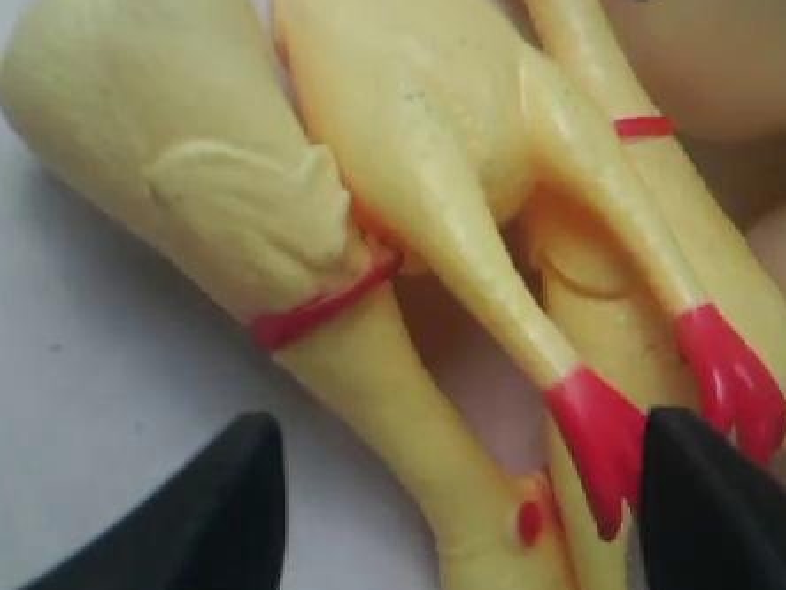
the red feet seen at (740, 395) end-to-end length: 4 cm.
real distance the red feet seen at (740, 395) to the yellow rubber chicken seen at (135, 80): 17 cm.
